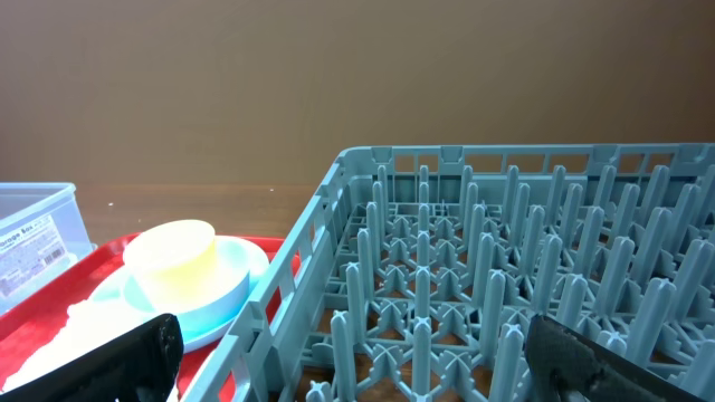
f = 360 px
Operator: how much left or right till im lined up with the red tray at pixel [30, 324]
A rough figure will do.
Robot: 340 mm left
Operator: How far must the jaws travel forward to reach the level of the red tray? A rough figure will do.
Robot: 213 mm
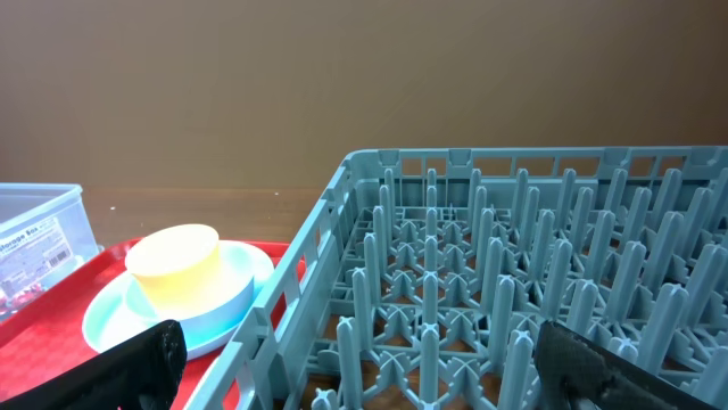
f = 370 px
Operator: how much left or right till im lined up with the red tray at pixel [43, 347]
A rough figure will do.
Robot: 308 mm left
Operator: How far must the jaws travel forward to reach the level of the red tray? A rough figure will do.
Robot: 190 mm
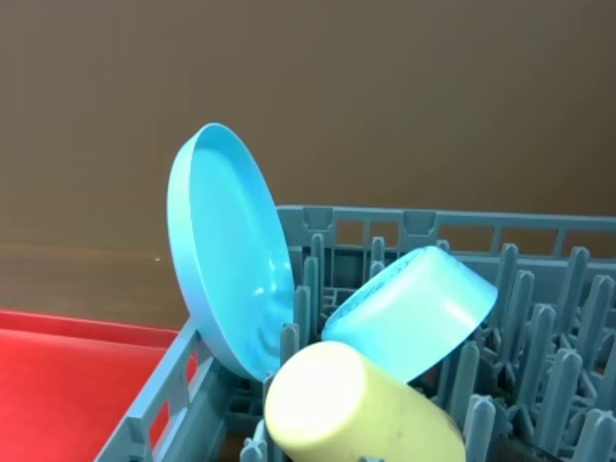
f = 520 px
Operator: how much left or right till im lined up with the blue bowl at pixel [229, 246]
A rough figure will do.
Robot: 8 mm left
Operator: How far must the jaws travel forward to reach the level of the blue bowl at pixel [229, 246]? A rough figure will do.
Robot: 304 mm
